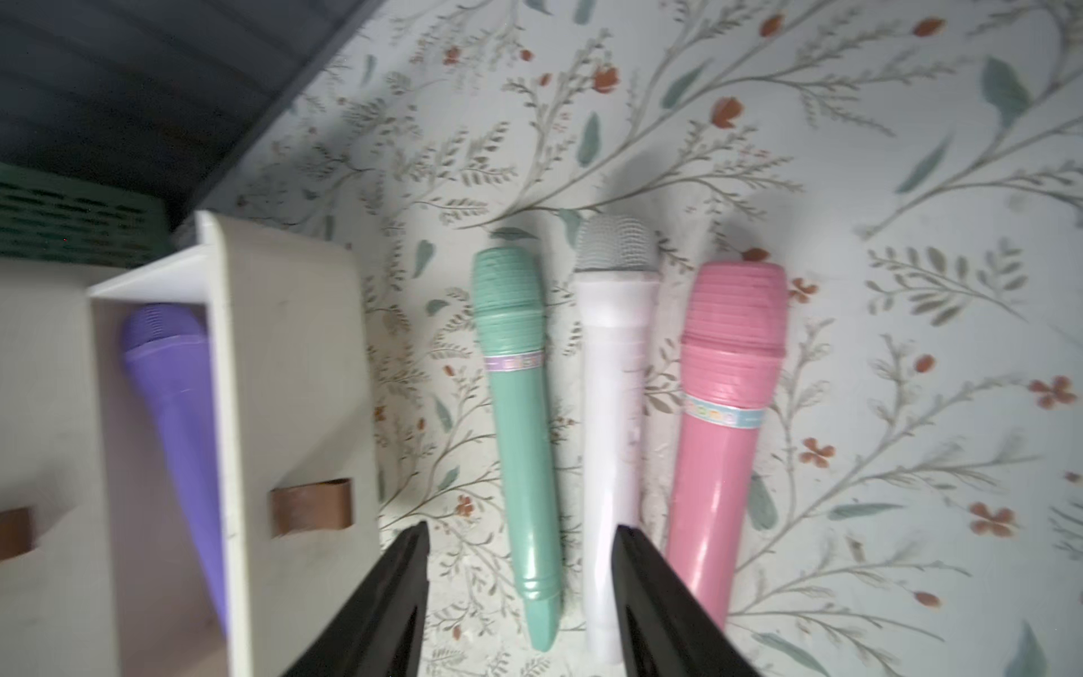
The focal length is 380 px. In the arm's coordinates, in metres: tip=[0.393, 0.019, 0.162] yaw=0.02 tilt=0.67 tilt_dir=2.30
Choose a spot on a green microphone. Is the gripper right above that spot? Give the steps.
Green microphone: pixel (514, 410)
Going straight down, the gripper lands at: (632, 439)
Error right in the image: about -0.069 m
Error up in the image: about 0.009 m
Image right, in the arm's axes = (cos(yaw), sin(yaw)) = (cos(0.02), sin(0.02)) = (1.000, 0.020)
Image up, in the arm's axes = (-sin(yaw), cos(yaw)) = (-0.020, 1.000)
Move = error right * image right + error up * image up = -0.069 * (1.000, 0.020) + 0.009 * (-0.020, 1.000) = (-0.069, 0.008) m
Goal = tip + move = (0.393, 0.019) + (-0.069, 0.008) = (0.324, 0.027) m
Distance to move = sqrt((-0.069)^2 + 0.008^2) = 0.069 m
Lined up (within 0.02 m)? 0.069 >= 0.02, so no
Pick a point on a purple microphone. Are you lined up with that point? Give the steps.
Purple microphone: pixel (170, 381)
Going straight down, the gripper lands at: (632, 439)
Error right in the image: about -0.274 m
Error up in the image: about 0.022 m
Image right, in the arm's axes = (cos(yaw), sin(yaw)) = (cos(0.02), sin(0.02)) = (1.000, 0.020)
Image up, in the arm's axes = (-sin(yaw), cos(yaw)) = (-0.020, 1.000)
Move = error right * image right + error up * image up = -0.274 * (1.000, 0.020) + 0.022 * (-0.020, 1.000) = (-0.274, 0.017) m
Goal = tip + move = (0.393, 0.019) + (-0.274, 0.017) = (0.119, 0.036) m
Distance to move = sqrt((-0.274)^2 + 0.017^2) = 0.275 m
Lined up (within 0.02 m)? 0.275 >= 0.02, so no
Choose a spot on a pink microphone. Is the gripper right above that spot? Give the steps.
Pink microphone: pixel (728, 381)
Going straight down, the gripper lands at: (632, 439)
Error right in the image: about 0.047 m
Error up in the image: about 0.033 m
Image right, in the arm's axes = (cos(yaw), sin(yaw)) = (cos(0.02), sin(0.02)) = (1.000, 0.020)
Image up, in the arm's axes = (-sin(yaw), cos(yaw)) = (-0.020, 1.000)
Move = error right * image right + error up * image up = 0.047 * (1.000, 0.020) + 0.033 * (-0.020, 1.000) = (0.046, 0.034) m
Goal = tip + move = (0.393, 0.019) + (0.046, 0.034) = (0.439, 0.053) m
Distance to move = sqrt(0.046^2 + 0.034^2) = 0.057 m
Lined up (within 0.02 m)? 0.057 >= 0.02, so no
